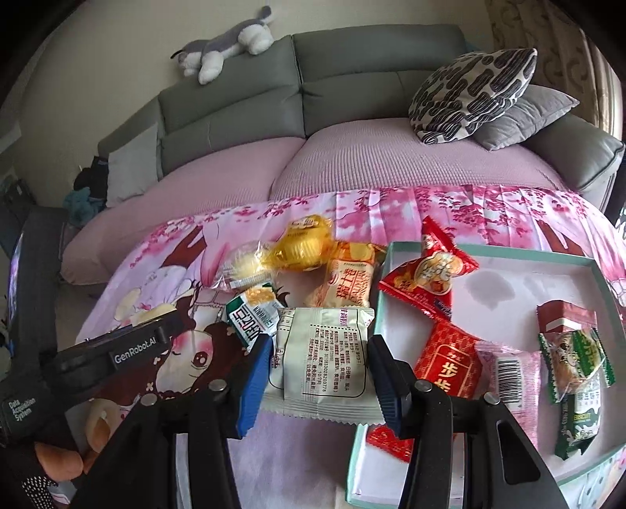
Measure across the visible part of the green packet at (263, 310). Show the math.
Real size ≈ 4.9 cm
Edge pixels: (234, 328), (279, 301)
Size in the image = √((279 - 234)² + (328 - 301)²) = 52 px
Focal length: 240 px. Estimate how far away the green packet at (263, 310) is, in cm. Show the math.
Distance from the camera = focal length × real size / size in the image = 240 × 4.9 / 52 = 22.6 cm
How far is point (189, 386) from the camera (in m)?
0.201
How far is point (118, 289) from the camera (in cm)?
32.9
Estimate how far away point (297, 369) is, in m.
0.108
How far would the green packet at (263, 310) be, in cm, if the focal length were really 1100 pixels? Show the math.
Distance from the camera = focal length × real size / size in the image = 1100 × 4.9 / 52 = 103.7 cm
